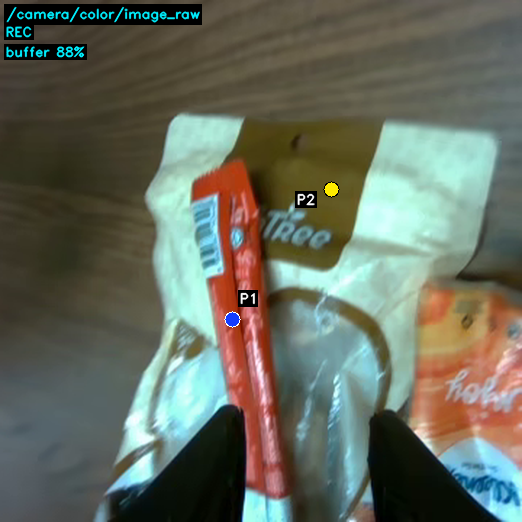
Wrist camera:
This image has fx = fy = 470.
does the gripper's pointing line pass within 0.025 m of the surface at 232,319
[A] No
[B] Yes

[A]

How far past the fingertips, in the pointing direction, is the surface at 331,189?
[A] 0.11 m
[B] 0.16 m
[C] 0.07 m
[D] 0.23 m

[A]

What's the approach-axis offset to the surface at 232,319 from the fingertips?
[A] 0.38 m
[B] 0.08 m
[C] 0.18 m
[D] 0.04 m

[B]

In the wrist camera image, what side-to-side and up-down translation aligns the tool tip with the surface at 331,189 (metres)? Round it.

right 0.01 m, then up 0.02 m

